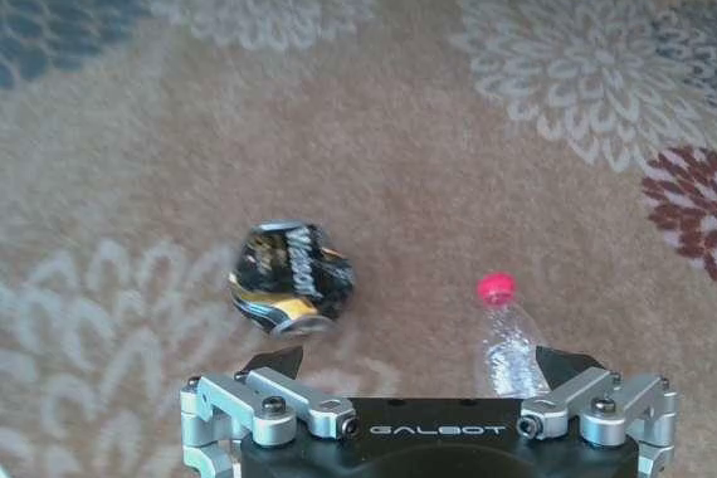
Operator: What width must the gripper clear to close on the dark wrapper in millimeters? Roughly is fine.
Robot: 98 mm.
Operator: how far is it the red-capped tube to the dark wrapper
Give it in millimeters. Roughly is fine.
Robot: 190 mm.
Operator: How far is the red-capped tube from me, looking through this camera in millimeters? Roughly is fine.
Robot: 429 mm.
